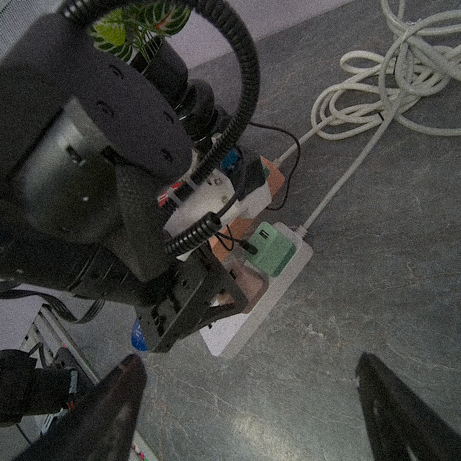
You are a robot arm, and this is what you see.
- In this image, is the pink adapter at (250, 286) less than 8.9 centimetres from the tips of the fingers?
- no
